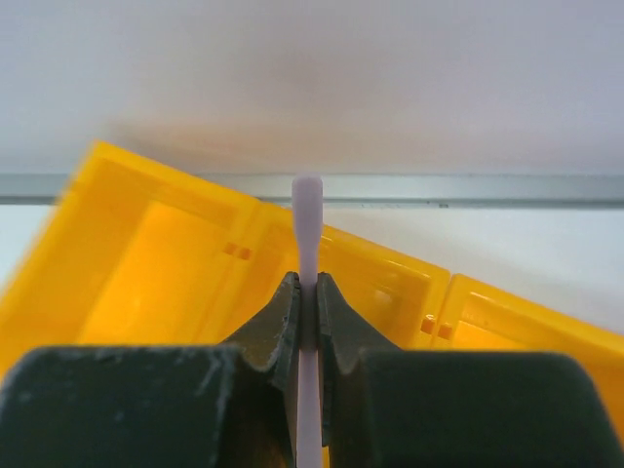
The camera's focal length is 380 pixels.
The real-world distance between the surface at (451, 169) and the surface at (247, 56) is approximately 191 mm.
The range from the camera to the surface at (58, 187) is 330 mm.
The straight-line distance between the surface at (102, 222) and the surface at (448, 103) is 246 mm.
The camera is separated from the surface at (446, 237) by 303 mm.
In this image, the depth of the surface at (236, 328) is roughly 235 mm.
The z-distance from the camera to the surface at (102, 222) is 267 mm.
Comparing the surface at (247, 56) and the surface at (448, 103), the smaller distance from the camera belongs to the surface at (247, 56).
